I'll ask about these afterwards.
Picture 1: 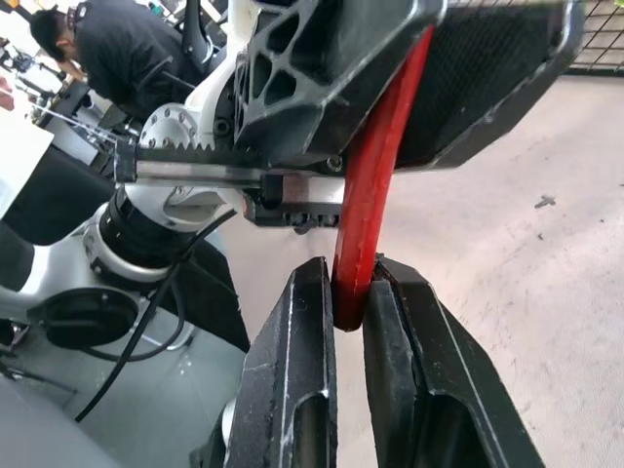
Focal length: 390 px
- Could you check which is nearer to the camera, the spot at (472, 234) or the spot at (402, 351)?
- The spot at (402, 351).
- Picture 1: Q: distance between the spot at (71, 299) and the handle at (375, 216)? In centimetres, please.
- 23.2 cm.
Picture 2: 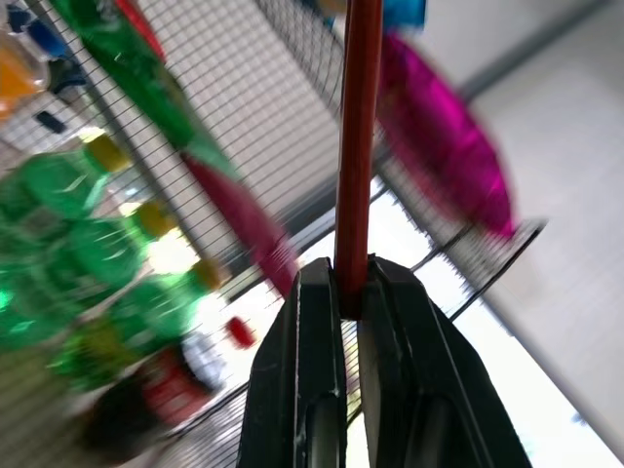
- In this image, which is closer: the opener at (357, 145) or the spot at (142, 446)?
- The opener at (357, 145).
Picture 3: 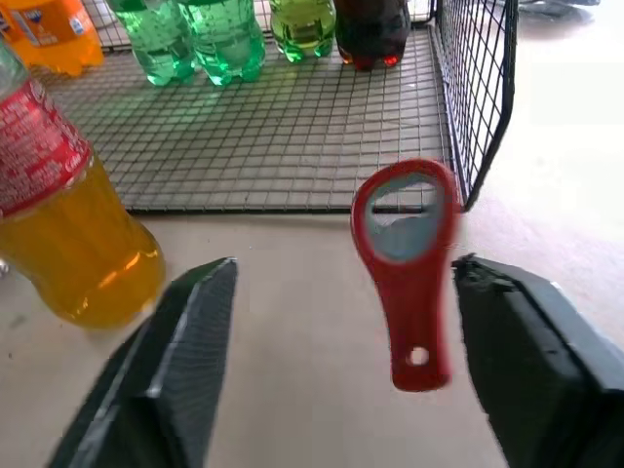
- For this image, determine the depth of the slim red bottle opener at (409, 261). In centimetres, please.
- 9.4 cm.
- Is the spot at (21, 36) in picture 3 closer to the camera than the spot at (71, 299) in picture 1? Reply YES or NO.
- NO.
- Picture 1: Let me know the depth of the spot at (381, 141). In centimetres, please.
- 6.5 cm.
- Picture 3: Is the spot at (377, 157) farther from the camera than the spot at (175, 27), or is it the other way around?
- The spot at (175, 27).
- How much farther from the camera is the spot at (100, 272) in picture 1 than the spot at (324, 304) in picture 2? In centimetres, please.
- 17.7 cm.
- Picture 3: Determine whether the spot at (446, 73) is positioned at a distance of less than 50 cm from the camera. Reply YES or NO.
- YES.
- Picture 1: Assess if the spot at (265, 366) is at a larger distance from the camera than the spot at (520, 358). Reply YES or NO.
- NO.
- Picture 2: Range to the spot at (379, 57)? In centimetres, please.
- 8.2 cm.
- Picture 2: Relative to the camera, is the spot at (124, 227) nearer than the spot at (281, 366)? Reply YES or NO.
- NO.
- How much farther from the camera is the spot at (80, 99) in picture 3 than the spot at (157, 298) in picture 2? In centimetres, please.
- 5.8 cm.
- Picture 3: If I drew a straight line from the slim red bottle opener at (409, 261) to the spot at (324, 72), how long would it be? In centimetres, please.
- 27.7 cm.
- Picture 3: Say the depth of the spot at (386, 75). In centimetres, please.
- 31.0 cm.
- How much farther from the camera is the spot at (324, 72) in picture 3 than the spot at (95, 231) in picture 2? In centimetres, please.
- 5.2 cm.
